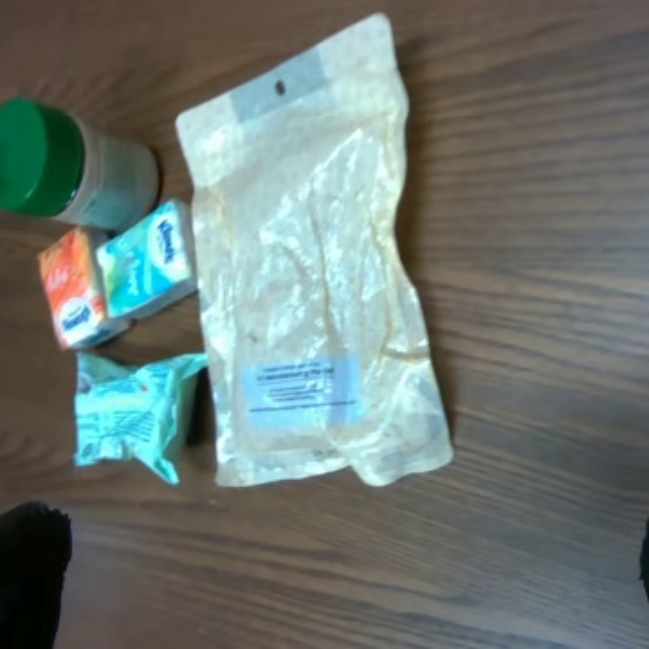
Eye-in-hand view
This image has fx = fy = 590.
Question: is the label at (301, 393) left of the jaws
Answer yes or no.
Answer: yes

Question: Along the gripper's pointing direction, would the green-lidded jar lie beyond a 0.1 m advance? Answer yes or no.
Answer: yes

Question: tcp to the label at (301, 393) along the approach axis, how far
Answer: 0.183 m

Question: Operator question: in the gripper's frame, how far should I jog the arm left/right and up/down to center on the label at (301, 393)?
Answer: 0.034 m left / 0.086 m down

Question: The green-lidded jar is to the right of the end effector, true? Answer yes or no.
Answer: no

